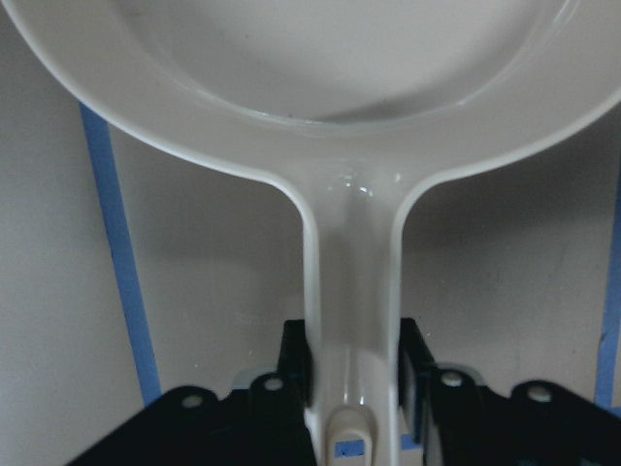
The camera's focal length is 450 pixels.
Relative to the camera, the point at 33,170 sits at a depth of 19.5 cm.
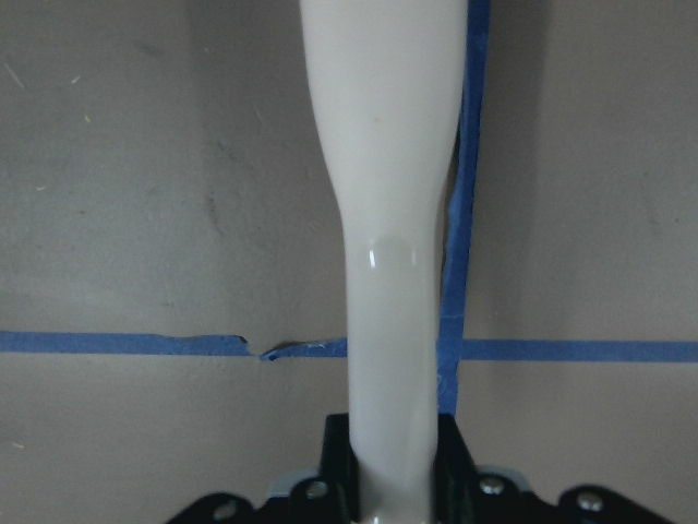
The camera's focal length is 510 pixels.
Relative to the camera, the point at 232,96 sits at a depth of 17.4 cm.
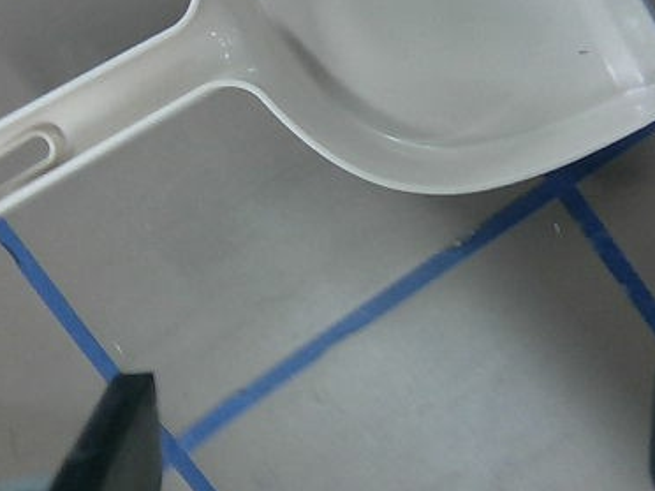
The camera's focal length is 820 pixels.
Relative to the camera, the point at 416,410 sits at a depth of 41.7 cm.
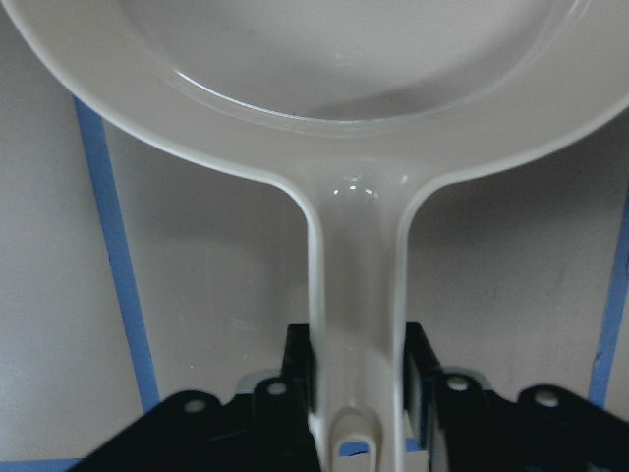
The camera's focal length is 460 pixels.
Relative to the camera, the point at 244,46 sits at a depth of 17.7 cm.
